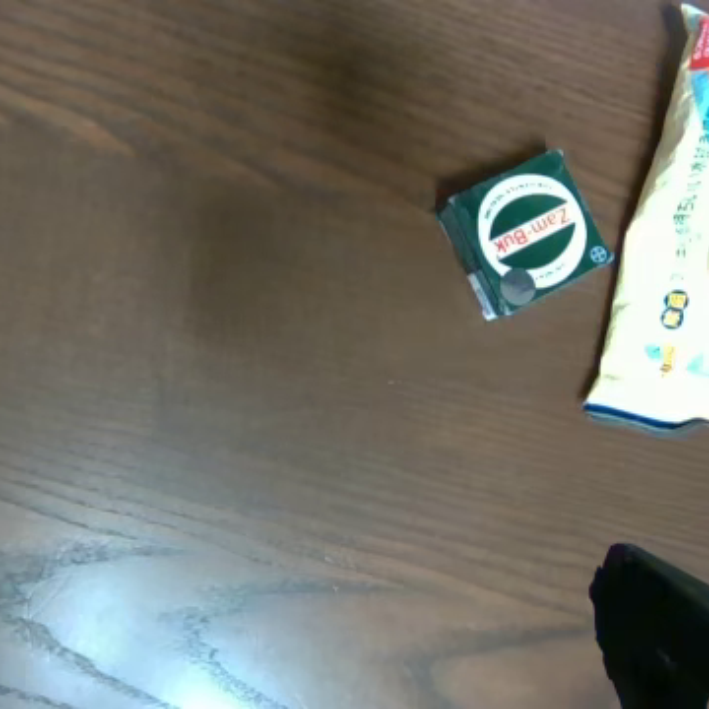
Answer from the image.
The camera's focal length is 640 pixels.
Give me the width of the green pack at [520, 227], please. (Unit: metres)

0.063 metres

